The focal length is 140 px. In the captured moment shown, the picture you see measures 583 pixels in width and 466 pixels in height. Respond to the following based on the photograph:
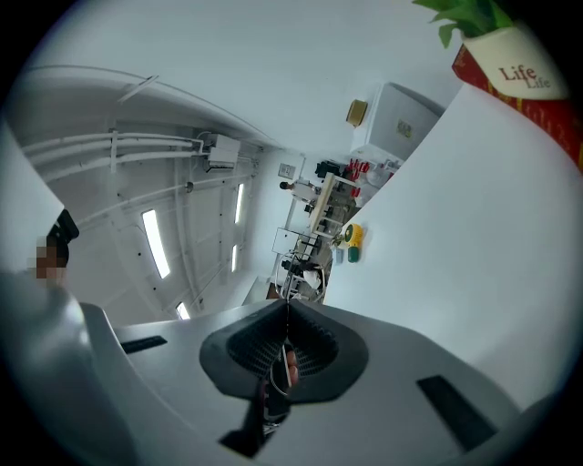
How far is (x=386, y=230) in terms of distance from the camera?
40.2 cm

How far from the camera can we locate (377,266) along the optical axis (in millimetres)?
371

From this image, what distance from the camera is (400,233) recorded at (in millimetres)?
326

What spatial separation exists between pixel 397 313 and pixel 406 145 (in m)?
0.558

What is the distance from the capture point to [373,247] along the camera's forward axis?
1.458ft

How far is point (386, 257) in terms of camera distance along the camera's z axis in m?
0.346

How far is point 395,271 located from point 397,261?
0.091 feet

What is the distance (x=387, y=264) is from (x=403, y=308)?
0.470 feet

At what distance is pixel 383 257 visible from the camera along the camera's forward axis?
363mm

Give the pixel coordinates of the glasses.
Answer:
(286,359)

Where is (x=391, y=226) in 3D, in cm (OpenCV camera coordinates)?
(32.6, -1.8, 38.4)

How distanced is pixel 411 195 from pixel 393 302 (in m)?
0.312

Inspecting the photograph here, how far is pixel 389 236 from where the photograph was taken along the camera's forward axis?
374mm

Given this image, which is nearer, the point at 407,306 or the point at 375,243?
the point at 407,306

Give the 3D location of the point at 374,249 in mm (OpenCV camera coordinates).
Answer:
(291, 62, 426)

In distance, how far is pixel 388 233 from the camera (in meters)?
0.384
